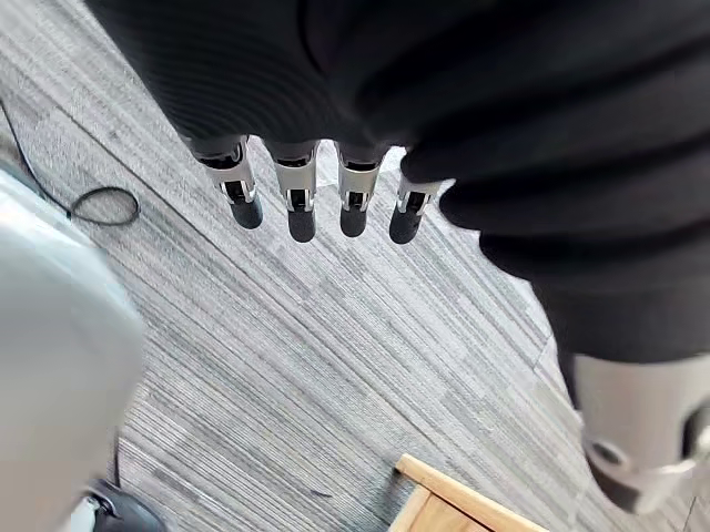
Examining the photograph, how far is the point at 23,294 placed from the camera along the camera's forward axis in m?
0.109

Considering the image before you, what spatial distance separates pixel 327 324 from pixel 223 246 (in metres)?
0.233

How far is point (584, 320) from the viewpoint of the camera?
7.6 centimetres

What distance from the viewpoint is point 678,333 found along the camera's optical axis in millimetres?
67

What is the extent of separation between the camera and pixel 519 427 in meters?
0.844

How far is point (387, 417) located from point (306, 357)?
215 mm

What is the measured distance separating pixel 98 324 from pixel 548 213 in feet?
0.637

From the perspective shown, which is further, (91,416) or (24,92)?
(24,92)

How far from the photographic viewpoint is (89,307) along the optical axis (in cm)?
15.8

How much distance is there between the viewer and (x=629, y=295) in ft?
0.215

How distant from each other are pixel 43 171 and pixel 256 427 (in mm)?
502

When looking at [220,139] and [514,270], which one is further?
[220,139]

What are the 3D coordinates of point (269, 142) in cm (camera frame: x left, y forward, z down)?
(3.4, 12.0, -4.9)

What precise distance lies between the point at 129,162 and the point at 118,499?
49.8 centimetres

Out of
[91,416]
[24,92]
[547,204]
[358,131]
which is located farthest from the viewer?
[24,92]

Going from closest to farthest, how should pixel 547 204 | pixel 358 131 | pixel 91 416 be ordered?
1. pixel 547 204
2. pixel 358 131
3. pixel 91 416

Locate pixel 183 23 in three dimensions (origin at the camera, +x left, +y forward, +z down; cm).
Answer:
(3.5, 6.4, -5.0)

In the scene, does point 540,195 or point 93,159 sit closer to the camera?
point 540,195

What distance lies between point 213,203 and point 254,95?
54.5 cm

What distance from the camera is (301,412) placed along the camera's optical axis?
60.1 cm

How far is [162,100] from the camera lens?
0.089 meters

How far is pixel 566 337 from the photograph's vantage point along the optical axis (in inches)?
3.27

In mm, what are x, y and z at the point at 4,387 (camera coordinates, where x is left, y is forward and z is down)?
(121, 111, 36)
